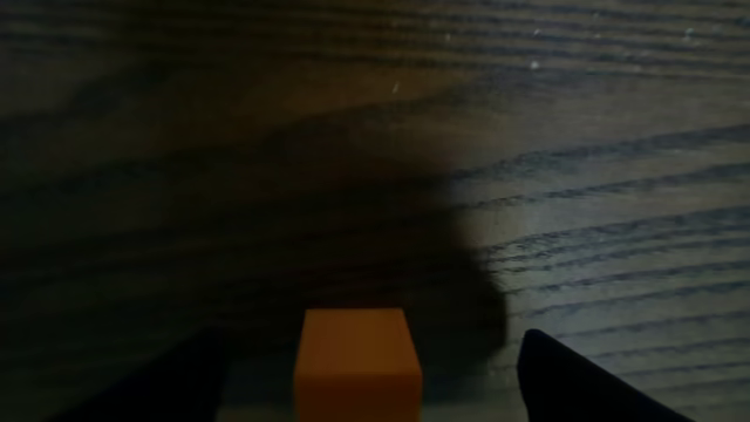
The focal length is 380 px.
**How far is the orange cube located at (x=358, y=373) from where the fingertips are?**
2.3 cm

